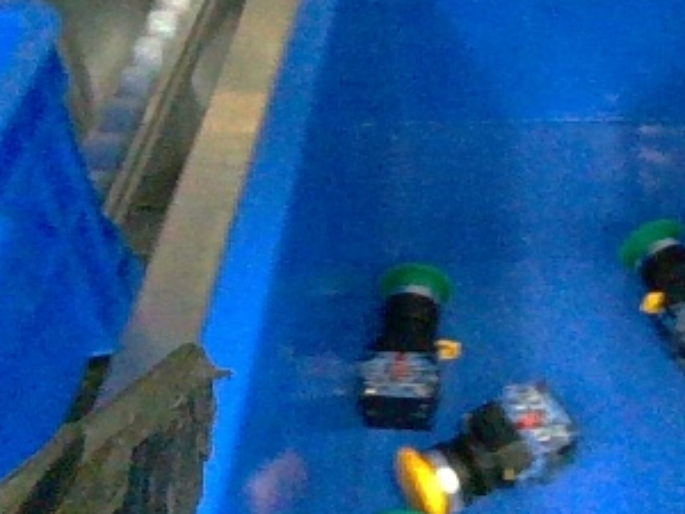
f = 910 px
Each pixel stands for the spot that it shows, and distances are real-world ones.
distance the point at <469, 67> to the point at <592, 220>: 13.4cm
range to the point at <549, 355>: 47.5cm
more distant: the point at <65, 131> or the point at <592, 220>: The point at <592, 220>
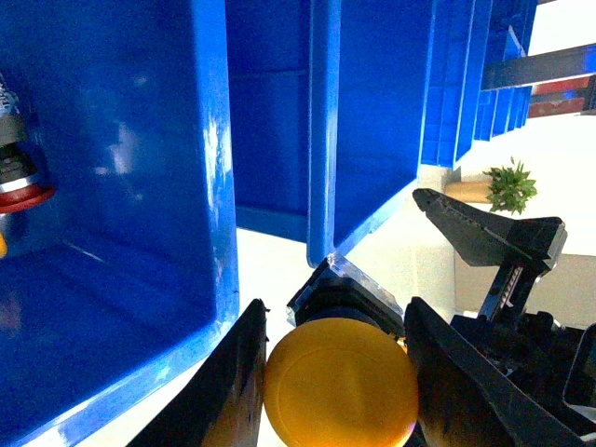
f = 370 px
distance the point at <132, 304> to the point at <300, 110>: 16.8cm
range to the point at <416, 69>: 51.2cm
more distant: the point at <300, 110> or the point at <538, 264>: The point at <300, 110>
